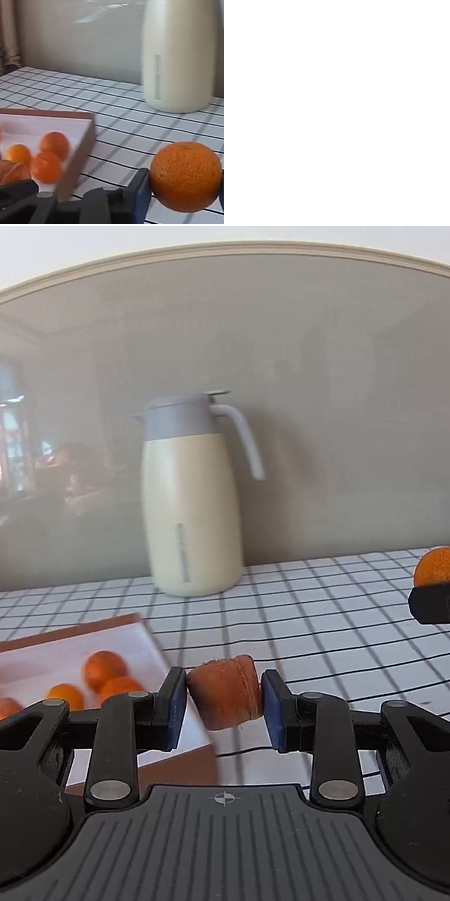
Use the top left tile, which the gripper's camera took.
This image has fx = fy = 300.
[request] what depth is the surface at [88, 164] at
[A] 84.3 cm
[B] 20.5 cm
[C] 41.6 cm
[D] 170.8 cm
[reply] [C]
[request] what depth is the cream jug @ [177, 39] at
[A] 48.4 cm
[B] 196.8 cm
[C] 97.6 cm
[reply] [A]
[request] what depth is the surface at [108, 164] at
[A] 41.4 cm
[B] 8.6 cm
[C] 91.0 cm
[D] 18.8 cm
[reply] [A]
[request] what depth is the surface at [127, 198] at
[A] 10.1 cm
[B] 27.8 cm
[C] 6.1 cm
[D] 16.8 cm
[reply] [A]
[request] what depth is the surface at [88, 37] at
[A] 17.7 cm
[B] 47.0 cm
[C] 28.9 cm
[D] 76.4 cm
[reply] [D]
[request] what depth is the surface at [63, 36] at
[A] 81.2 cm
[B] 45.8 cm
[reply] [A]
